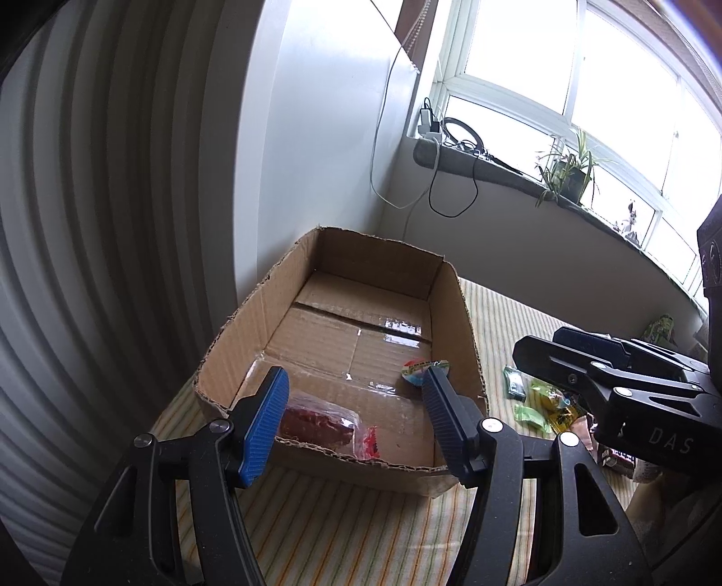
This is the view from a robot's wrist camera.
Input: Please report the distance between the lens and the point at (217, 414). Tell me briefly.
Output: Estimated at 11.9 centimetres.
Input: Estimate the camera's range to the point at (130, 177). Tell me briefly.
Output: Depth: 17.7 centimetres.
Input: Find the depth of the point at (347, 98). Tell me briefly.
Output: Roughly 28.2 centimetres.
Input: How far back from the lens is the point at (206, 147)? Tell me briefly.
Output: Depth: 15.5 centimetres.
Input: At what distance from the camera does the point at (301, 170) appear? Tell me briefly.
Output: I'd say 26.6 centimetres.
